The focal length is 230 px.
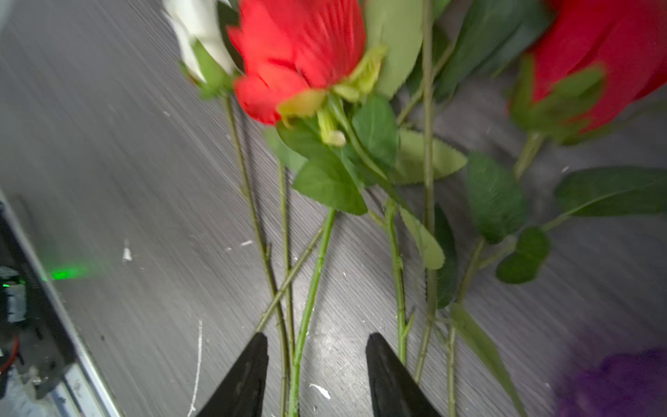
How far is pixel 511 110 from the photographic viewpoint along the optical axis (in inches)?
4.70

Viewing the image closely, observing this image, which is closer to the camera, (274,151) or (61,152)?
(274,151)

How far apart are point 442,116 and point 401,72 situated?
3.7cm

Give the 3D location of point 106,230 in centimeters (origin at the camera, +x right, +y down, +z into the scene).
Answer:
(-20.7, 1.8, 22.8)

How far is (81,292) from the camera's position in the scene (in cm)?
23.8

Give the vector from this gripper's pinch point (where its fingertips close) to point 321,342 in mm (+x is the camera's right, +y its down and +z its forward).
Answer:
(3, 37, 72)

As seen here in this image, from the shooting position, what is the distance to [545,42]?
101 mm

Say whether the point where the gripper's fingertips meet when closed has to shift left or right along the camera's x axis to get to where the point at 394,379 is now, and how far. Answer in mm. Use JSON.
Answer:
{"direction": "right", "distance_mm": 23}

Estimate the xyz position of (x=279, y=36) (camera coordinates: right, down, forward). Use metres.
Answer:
(-0.018, -0.075, 0.108)

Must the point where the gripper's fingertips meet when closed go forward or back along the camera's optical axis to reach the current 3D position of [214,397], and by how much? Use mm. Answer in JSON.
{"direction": "back", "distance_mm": 30}

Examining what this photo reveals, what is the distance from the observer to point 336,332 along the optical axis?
16.4 centimetres

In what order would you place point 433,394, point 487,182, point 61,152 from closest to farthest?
point 487,182, point 433,394, point 61,152

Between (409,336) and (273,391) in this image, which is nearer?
(409,336)

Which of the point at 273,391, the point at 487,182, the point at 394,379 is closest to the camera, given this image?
the point at 394,379

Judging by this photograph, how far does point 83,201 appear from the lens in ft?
0.780

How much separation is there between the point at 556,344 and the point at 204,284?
9.34 inches

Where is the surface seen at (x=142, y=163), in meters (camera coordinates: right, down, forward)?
(-0.163, -0.041, 0.216)

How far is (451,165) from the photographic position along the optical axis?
0.437ft

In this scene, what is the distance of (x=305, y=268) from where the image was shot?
17.1 cm

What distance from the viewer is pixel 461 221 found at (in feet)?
0.466

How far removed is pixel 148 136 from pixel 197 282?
13.2 centimetres

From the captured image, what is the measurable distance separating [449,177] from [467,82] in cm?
5.4

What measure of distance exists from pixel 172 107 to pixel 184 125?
21 mm

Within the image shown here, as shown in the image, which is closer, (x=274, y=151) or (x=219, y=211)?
(x=274, y=151)

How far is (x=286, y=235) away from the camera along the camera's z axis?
17.2 cm

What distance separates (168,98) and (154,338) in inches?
7.96

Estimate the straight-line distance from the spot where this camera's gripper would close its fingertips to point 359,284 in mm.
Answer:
71
